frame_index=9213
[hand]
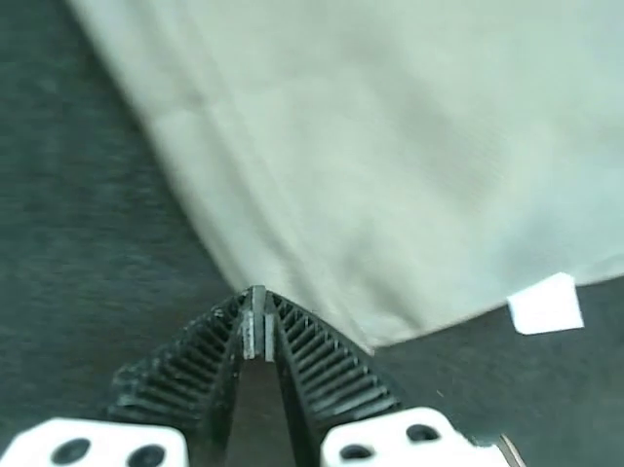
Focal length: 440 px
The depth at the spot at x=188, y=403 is 8 cm.
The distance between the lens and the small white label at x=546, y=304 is 17 cm.
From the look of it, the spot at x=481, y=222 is 16 cm from the camera.
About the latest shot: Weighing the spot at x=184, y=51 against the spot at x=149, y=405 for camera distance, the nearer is the spot at x=149, y=405.
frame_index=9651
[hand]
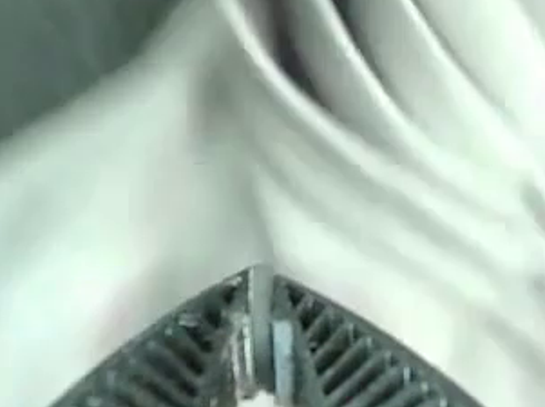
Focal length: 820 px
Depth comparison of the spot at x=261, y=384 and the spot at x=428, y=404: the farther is the spot at x=261, y=384.
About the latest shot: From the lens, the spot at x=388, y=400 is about 10 cm away.
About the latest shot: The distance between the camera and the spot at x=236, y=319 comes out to 12 cm.
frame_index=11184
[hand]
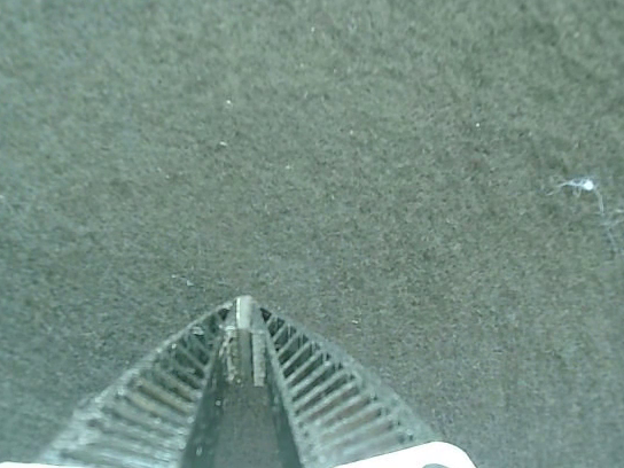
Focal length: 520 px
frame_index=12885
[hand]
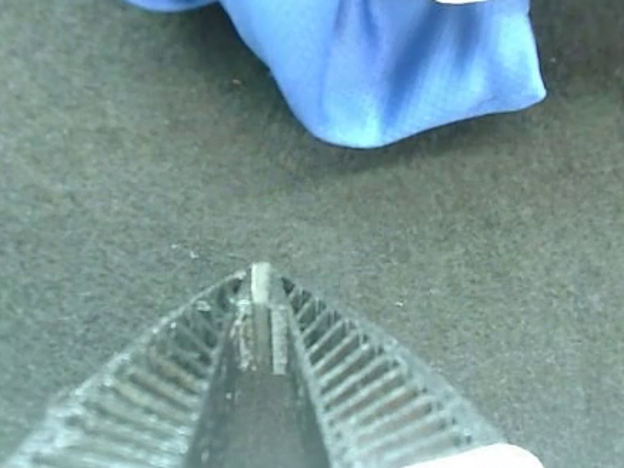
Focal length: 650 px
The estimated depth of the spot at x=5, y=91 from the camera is 15 cm.
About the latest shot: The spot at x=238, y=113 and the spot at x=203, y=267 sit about 4 cm from each other.
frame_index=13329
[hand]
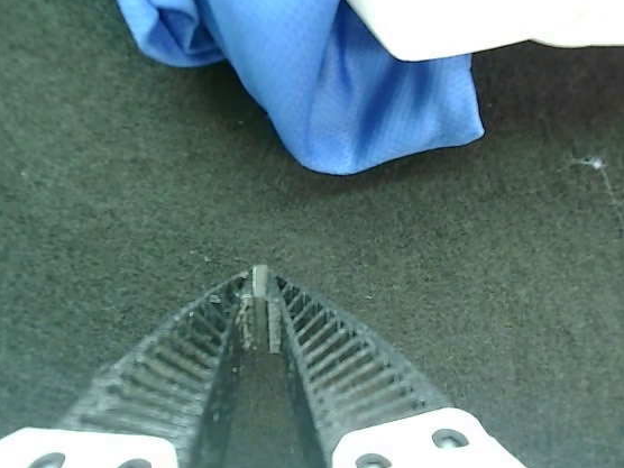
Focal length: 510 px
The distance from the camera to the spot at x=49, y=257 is 16 cm.
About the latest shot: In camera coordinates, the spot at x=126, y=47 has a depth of 16 cm.
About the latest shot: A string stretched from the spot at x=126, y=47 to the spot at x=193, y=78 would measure 2 cm.
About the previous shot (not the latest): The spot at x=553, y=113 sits 15 cm from the camera.
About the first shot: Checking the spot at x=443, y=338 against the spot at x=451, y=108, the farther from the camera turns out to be the spot at x=443, y=338.
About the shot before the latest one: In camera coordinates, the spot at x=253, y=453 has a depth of 15 cm.
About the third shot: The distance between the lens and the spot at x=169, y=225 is 16 cm.
